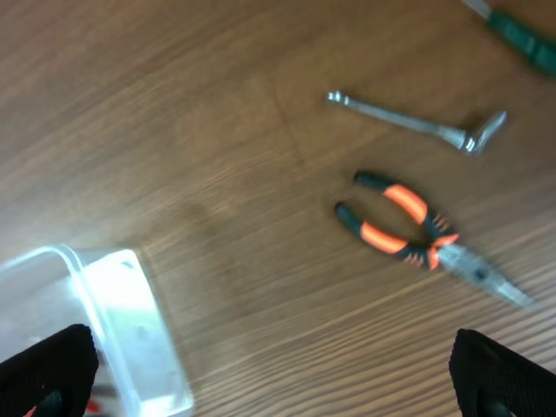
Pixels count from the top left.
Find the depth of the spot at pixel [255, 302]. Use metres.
0.328 metres

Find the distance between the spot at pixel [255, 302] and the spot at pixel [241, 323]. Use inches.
0.9 inches

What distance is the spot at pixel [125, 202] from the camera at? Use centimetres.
34.7 centimetres

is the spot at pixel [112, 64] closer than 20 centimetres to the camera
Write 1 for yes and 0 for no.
0

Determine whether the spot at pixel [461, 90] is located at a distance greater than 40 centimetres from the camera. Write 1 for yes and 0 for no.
0

